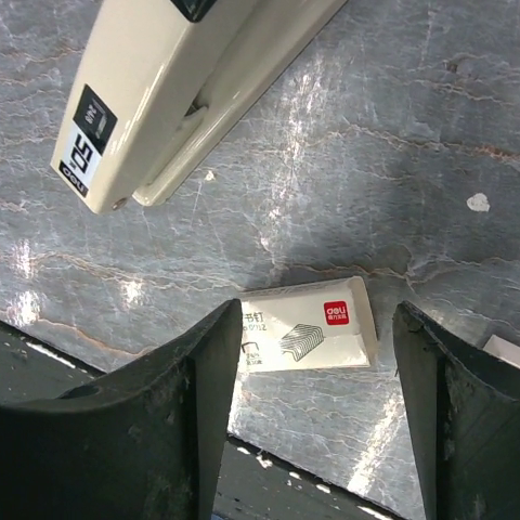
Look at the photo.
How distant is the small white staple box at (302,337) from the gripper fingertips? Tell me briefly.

The small white staple box at (302,337) is 1.4 centimetres away.

